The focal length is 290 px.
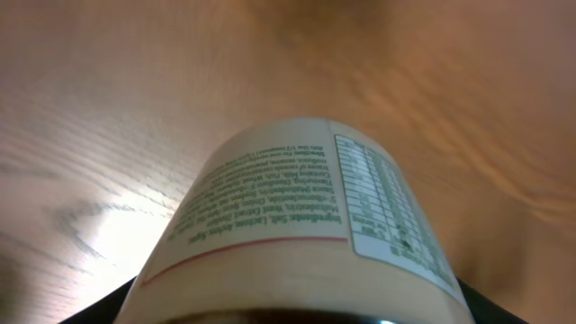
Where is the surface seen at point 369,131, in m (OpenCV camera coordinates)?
(0.081, -0.031, 0.300)

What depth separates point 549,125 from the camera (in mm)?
374

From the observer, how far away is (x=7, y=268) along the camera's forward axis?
0.240m

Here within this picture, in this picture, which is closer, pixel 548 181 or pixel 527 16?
pixel 527 16

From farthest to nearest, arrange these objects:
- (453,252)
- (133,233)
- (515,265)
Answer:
(515,265)
(453,252)
(133,233)

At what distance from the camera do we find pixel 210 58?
0.238 meters

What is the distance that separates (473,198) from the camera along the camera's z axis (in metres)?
0.372

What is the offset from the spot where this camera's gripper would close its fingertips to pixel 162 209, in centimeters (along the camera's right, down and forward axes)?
(-11.5, 0.9, 16.8)

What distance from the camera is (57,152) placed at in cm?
22.6

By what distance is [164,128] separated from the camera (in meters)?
0.244

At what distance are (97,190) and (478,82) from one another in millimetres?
394

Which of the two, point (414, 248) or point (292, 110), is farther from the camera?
point (292, 110)

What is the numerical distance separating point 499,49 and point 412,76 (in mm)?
113

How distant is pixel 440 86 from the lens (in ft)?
1.012

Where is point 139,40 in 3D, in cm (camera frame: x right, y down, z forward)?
(-11.5, -9.2, 22.0)

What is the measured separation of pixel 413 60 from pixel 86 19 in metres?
0.282

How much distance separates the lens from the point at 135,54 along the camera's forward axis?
222 mm

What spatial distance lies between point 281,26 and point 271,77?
0.141 feet

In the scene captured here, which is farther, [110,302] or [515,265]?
[515,265]

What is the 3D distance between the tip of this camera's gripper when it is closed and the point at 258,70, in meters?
0.195

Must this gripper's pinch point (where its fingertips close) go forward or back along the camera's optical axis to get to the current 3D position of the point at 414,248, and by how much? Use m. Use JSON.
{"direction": "back", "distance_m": 0.032}

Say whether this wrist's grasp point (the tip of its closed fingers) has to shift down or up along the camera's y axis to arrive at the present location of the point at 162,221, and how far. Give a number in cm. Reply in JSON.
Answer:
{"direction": "down", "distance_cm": 2.1}

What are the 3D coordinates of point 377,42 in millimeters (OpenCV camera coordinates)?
(82, -113, 274)

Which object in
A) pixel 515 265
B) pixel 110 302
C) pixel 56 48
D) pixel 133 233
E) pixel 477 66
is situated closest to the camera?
pixel 110 302

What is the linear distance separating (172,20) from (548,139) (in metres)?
0.467

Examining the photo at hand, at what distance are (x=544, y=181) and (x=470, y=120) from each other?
0.181m

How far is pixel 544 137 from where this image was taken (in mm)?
378
